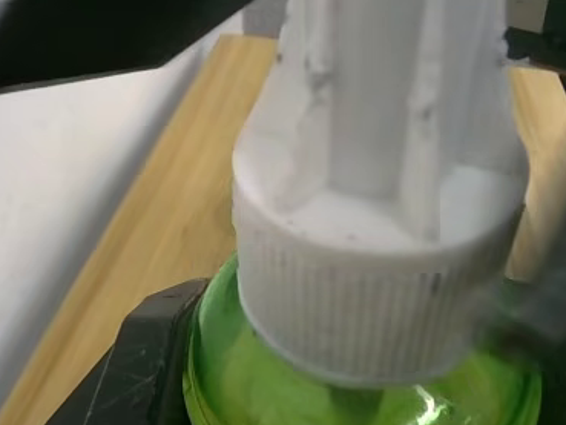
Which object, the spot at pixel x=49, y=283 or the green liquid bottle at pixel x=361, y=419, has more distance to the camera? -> It would be the spot at pixel x=49, y=283.
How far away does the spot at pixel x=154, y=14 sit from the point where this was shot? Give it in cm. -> About 7.6cm.
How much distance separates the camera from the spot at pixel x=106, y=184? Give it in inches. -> The camera is 15.0in from the spot at pixel x=106, y=184.
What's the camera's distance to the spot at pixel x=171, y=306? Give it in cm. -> Estimated at 7.7cm.
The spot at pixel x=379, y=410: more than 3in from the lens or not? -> No
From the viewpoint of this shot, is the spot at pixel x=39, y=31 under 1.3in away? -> No
